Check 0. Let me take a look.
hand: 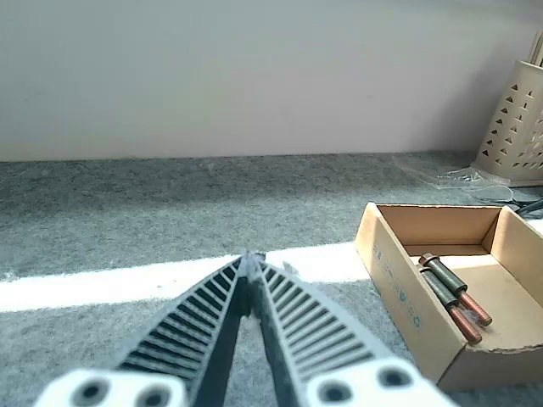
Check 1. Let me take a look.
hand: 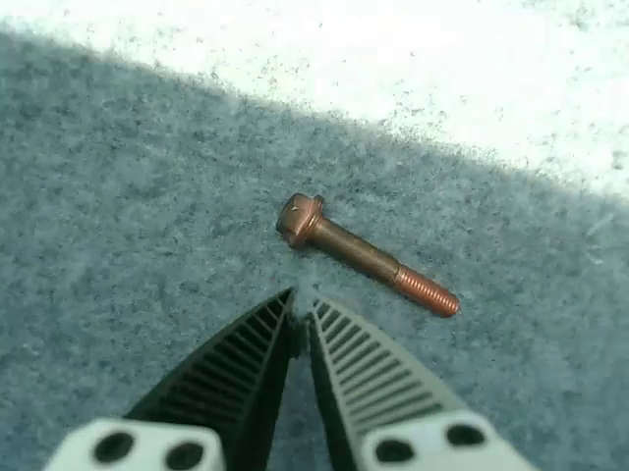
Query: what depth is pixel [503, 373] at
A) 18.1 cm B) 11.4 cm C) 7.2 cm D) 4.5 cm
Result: A)
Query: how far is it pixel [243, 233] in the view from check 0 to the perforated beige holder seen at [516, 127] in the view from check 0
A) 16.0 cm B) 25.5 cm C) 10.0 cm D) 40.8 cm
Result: D)
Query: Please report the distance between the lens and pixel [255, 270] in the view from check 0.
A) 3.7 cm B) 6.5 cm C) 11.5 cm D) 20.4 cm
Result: C)
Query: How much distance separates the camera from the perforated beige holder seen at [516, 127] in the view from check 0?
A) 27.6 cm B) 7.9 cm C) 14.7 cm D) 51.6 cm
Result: D)
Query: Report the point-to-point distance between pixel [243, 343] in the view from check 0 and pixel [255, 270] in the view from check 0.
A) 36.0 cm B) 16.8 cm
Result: B)
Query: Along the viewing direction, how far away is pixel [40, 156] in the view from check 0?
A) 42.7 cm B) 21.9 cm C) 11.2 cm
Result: A)
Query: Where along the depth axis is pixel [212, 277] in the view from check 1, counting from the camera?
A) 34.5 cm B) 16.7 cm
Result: B)
